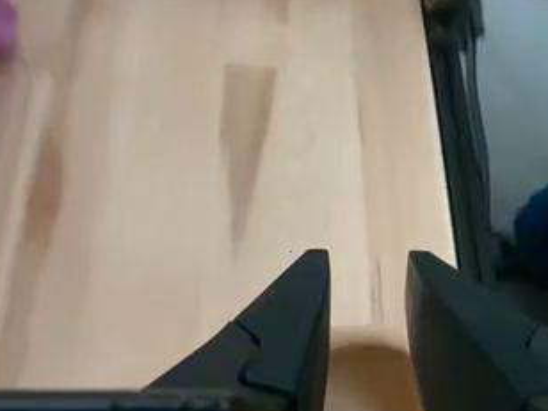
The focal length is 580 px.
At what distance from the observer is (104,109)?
1.043ft

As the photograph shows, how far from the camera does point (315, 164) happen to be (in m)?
0.321

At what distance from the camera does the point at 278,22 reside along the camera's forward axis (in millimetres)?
361

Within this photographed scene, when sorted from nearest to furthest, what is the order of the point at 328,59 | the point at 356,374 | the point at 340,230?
the point at 356,374, the point at 340,230, the point at 328,59

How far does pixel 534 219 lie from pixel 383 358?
0.981m

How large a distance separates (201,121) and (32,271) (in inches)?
4.48

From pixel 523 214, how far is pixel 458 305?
1.202 m

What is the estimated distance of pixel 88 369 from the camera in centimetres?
26.5

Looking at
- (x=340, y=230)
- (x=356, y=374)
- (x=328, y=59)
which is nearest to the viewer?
(x=356, y=374)

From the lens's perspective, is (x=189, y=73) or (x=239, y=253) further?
(x=189, y=73)

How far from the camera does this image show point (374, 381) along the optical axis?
0.878 feet

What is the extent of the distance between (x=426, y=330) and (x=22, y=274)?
0.777 ft

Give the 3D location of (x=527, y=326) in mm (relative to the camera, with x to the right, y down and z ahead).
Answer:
(32, 15, 71)

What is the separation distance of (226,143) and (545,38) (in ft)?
5.143

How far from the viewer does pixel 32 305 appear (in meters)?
0.274

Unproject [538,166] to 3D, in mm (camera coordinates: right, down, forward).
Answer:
(667, -99, 1395)

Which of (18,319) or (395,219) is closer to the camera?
(18,319)

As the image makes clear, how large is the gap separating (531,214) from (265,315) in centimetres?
118.2

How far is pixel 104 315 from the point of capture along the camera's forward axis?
27.4 cm

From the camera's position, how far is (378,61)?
0.359 m

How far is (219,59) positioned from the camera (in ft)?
1.121

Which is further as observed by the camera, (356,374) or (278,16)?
(278,16)

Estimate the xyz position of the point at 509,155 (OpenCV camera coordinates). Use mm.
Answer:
(592, -125, 1393)
